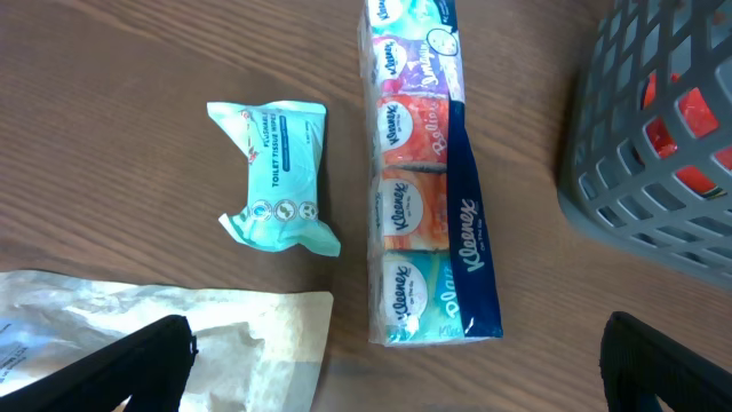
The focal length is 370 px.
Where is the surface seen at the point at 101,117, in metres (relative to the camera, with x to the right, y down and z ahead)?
(-0.211, -0.070, 0.290)

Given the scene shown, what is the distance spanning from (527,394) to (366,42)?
283 mm

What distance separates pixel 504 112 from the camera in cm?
33.0

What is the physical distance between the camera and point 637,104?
197 millimetres

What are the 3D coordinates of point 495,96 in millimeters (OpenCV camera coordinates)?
(115, -99, 336)

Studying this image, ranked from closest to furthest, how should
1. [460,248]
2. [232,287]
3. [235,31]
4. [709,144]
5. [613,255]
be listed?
[709,144]
[460,248]
[232,287]
[613,255]
[235,31]

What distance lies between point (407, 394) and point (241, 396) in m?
0.106

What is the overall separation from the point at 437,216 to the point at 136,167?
0.743 feet

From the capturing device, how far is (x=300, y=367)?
221 mm

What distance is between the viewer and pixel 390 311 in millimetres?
208

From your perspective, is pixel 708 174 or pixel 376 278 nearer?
pixel 708 174

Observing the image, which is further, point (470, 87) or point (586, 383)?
point (470, 87)

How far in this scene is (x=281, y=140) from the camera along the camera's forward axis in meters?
0.252

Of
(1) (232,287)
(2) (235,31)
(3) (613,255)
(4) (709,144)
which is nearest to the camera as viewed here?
(4) (709,144)

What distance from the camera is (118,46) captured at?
0.314 m

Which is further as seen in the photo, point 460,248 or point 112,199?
point 112,199

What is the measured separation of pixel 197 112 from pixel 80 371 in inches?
10.68

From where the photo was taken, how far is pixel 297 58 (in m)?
0.327

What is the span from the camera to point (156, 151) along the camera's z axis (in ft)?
0.935

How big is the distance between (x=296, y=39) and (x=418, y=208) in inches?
8.23

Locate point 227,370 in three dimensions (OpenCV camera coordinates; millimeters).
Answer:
(-84, 97, 218)

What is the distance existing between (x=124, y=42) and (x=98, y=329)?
0.237 meters

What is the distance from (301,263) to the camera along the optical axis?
26.7 cm
